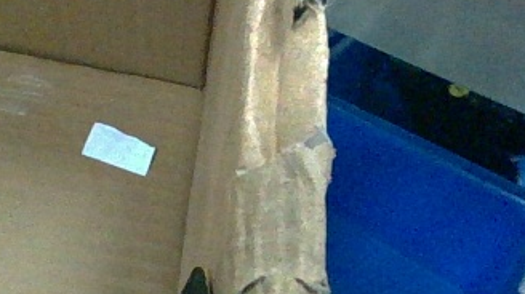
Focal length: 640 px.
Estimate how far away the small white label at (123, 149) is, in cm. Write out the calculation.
True span: about 3.1 cm
Endpoints: (88, 137), (151, 160)
Apparent span = sqrt((151 - 88)^2 + (160 - 137)^2) = 67 px
Depth = focal length * true span / apparent span = 640 * 3.1 / 67 = 29.6 cm
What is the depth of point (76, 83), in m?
0.31
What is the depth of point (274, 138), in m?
0.08
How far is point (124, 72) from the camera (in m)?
0.31
